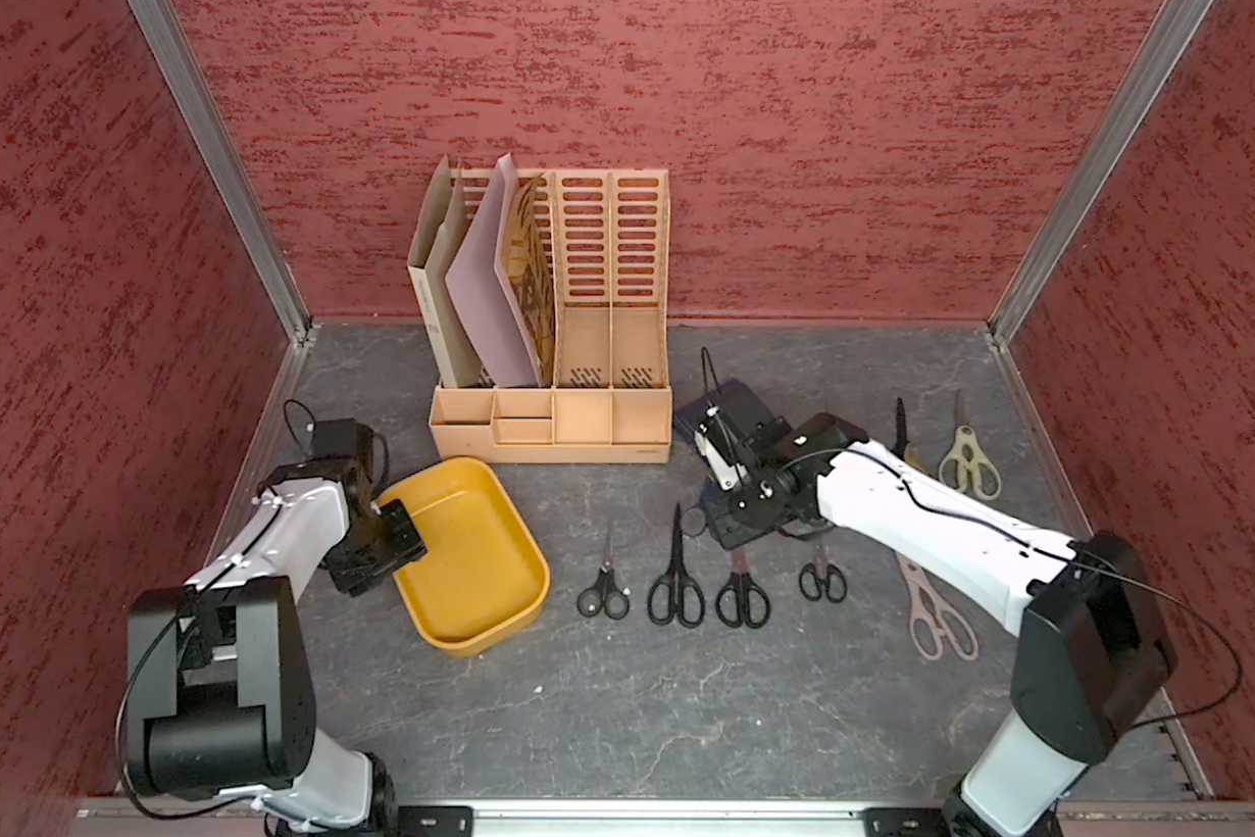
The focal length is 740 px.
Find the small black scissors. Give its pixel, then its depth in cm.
(603, 597), 92.9 cm
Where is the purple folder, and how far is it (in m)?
(474, 281), 0.957 m
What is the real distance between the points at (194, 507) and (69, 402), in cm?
27.2
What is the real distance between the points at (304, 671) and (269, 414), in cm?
78.3
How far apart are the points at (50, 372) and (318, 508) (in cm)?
35.3
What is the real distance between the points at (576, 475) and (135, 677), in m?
0.647
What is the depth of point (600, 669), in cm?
87.5
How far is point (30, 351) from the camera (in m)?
0.703
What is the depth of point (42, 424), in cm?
72.2
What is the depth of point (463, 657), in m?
0.882
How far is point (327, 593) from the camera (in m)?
0.932
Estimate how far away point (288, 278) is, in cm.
118.7
